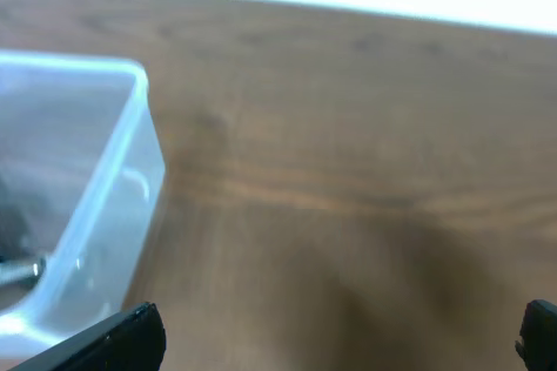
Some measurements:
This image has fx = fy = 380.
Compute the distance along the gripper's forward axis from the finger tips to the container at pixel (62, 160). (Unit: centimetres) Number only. 23.9
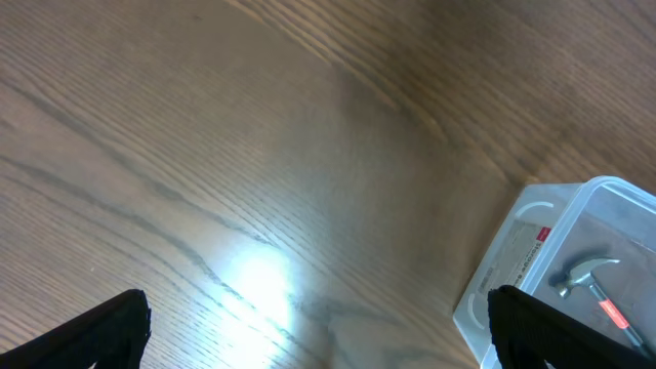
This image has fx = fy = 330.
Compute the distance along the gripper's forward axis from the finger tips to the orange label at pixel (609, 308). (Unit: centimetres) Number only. 17.6
